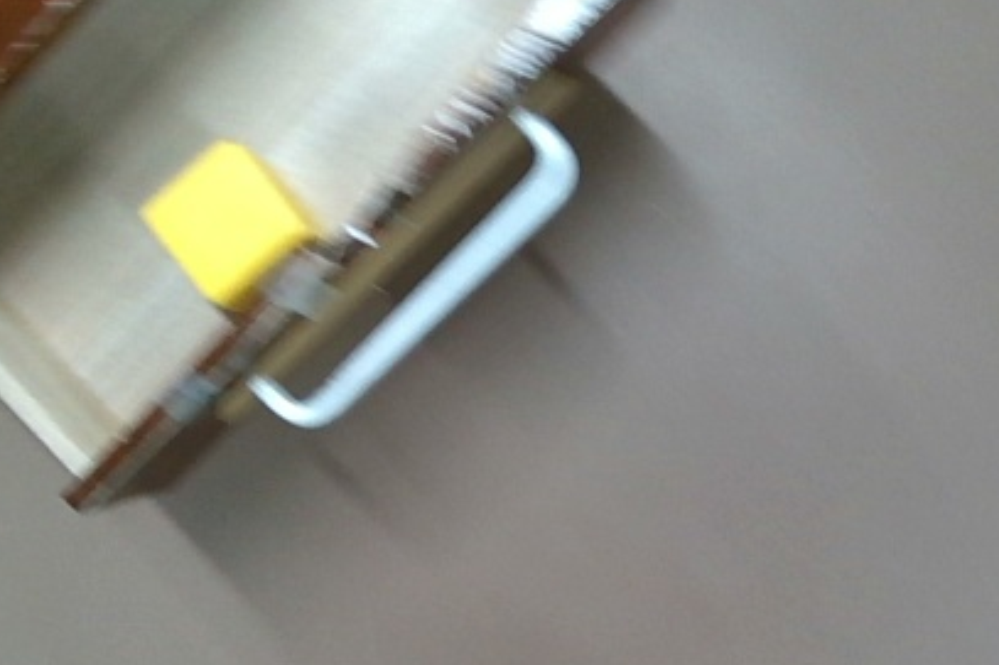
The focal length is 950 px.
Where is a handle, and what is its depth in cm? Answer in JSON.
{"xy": [428, 312], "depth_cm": 39.1}
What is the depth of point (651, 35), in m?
0.529
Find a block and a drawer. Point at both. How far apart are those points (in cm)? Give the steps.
Block: at (227, 224), depth ~ 38.7 cm
Drawer: at (330, 92), depth ~ 42.3 cm
Difference across the image ~ 7.6 cm
Depth difference = 42.3 - 38.7 = 3.6 cm
Straight-line distance = sqrt(difference across the image**2 + depth difference**2) = sqrt(7.6**2 + 3.6**2) = 8.4 cm
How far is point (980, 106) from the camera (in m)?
0.512
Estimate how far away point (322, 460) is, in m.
0.563
